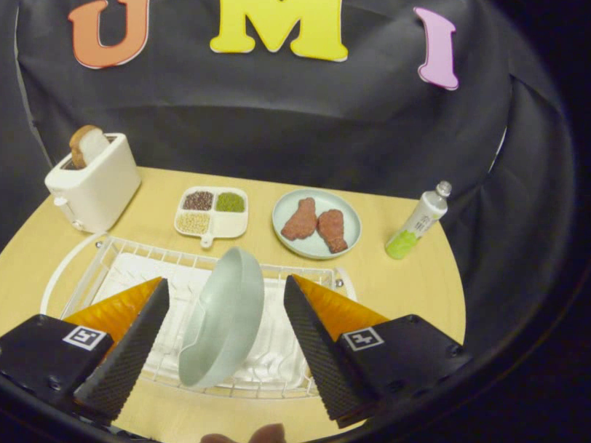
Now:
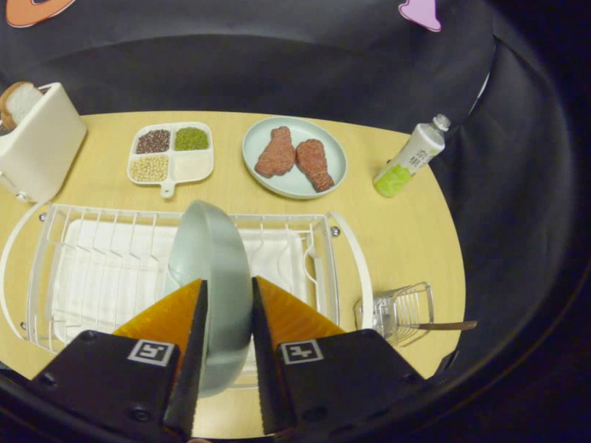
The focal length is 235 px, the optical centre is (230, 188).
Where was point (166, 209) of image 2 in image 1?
[204, 255]
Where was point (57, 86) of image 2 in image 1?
[122, 137]
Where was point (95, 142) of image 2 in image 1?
[147, 192]
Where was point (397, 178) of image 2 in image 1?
[405, 242]
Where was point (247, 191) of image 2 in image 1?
[272, 250]
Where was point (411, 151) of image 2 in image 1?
[417, 217]
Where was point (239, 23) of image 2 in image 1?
[279, 100]
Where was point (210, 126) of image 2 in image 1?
[247, 193]
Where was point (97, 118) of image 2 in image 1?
[151, 171]
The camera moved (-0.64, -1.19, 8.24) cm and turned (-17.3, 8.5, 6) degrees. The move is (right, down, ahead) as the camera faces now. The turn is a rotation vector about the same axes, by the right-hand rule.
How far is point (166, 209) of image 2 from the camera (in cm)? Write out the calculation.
Match in image 1: (204, 255)
Lens distortion: too large to triangulate
Depth ≈ 36.8 cm
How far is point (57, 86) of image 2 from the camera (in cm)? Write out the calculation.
Match in image 1: (122, 137)
Lens distortion: too large to triangulate
Depth ≈ 31.5 cm
